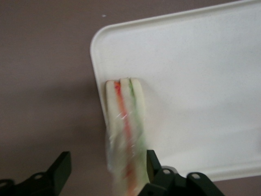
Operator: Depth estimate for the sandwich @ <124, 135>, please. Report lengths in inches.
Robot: 7.7 in
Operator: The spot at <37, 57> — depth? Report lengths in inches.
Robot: 9.3 in
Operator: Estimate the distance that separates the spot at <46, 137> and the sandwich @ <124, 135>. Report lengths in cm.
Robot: 15.2 cm
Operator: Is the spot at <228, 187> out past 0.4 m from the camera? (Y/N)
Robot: N
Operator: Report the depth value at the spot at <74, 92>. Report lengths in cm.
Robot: 24.7 cm
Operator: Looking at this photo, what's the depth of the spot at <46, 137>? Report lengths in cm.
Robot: 26.4 cm
